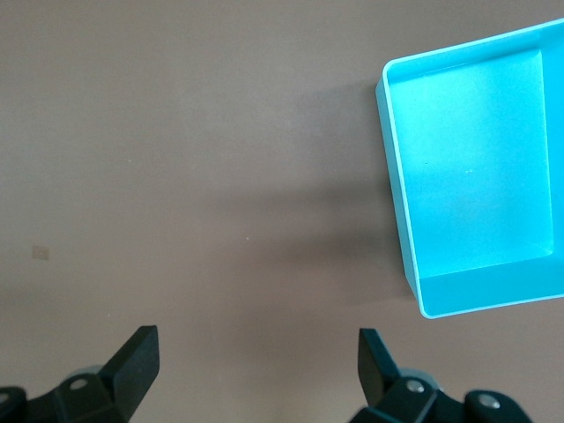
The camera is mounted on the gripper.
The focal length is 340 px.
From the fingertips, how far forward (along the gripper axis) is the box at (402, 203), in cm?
Approximately 25.5 centimetres.
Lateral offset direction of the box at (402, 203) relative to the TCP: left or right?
Right, as far as I can tell.
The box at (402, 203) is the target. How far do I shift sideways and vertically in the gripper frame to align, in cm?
Move 15.7 centimetres right and 4.2 centimetres up.
